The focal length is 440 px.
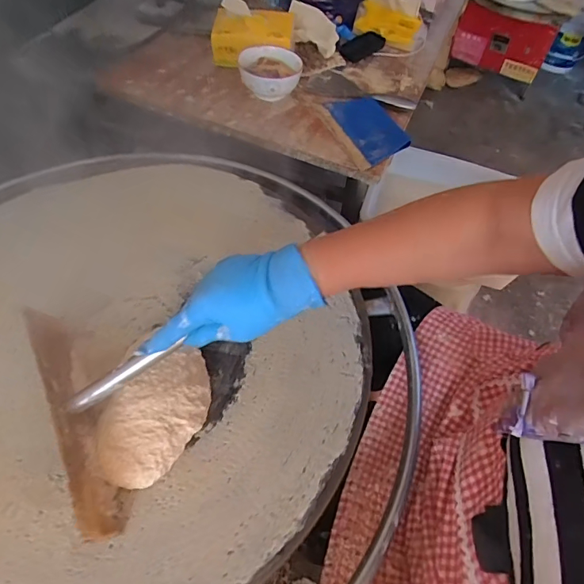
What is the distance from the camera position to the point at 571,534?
0.239 metres

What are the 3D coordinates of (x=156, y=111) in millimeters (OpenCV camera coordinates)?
(-256, -348, 847)

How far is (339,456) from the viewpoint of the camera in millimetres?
452

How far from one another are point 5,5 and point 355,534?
1167 mm

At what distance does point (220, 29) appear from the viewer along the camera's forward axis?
853 millimetres

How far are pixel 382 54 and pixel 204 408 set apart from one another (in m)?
0.882

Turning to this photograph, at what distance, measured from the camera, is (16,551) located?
40.8 centimetres

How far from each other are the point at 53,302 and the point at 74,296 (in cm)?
2.2

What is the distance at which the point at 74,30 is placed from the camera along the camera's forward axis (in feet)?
3.414

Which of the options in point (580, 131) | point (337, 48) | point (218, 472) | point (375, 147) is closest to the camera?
point (218, 472)

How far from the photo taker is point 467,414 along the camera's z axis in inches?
21.25

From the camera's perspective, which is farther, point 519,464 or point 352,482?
point 352,482

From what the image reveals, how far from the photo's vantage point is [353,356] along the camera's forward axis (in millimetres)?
513

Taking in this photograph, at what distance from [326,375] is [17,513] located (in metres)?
0.307

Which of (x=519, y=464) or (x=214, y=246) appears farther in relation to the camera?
(x=214, y=246)

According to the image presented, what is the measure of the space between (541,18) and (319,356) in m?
1.733

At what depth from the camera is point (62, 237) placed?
60.4 cm

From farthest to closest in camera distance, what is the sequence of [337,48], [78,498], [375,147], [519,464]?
[337,48] > [375,147] > [78,498] > [519,464]

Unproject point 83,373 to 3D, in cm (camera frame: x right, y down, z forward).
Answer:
(-21.3, 8.3, 48.4)

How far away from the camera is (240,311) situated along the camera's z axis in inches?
15.41

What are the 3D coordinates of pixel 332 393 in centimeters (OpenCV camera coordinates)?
(4.6, 11.1, 49.2)

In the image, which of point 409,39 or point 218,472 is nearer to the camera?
point 218,472

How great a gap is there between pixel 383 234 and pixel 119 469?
0.319 meters
